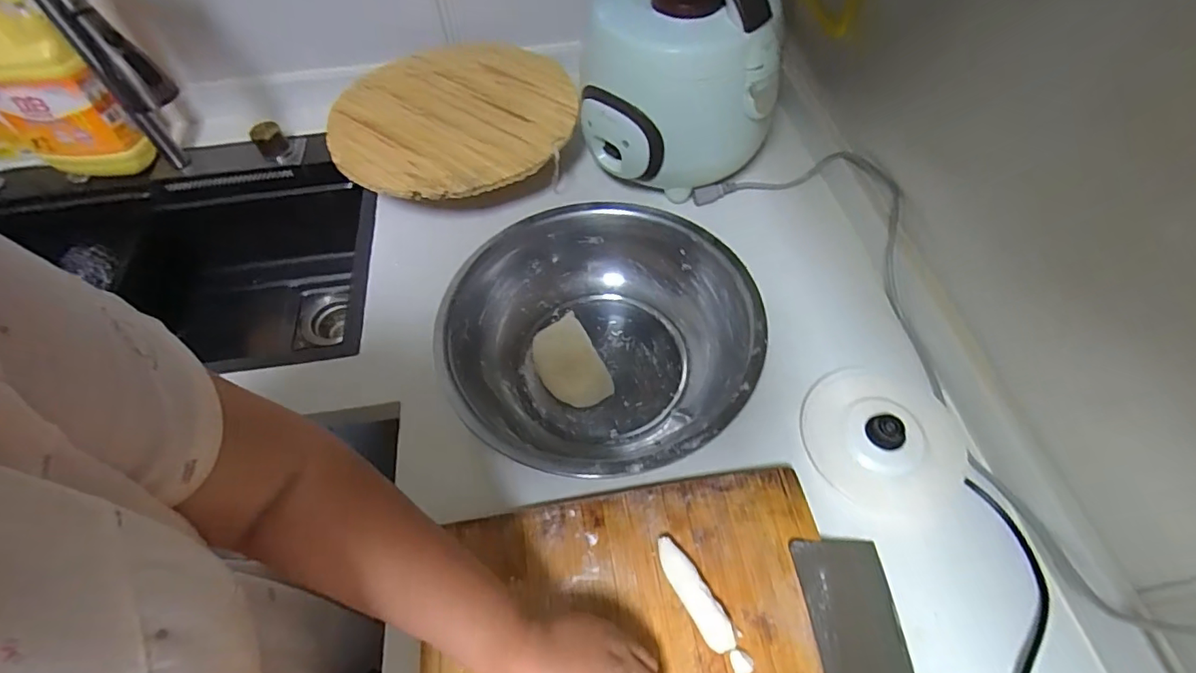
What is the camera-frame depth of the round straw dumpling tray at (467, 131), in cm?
74.3
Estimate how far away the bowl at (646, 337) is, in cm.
56.6
